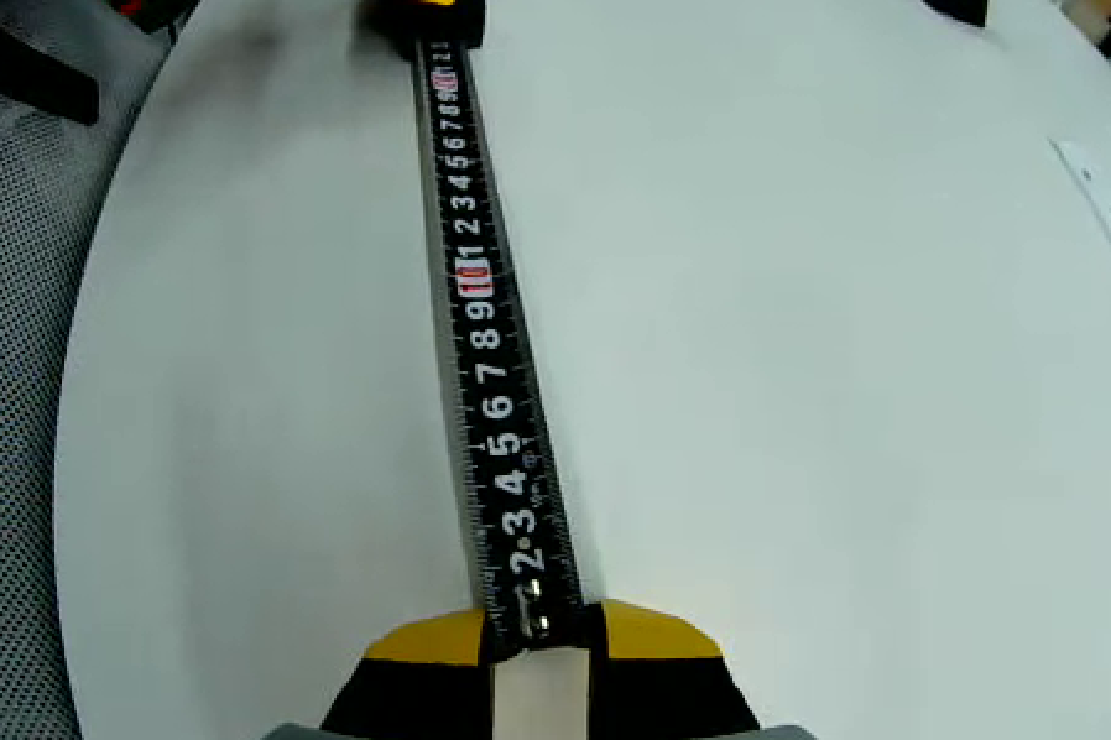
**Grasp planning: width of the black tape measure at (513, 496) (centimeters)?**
roughly 2.2 centimeters

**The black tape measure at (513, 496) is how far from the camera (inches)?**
Looks like 4.6 inches.

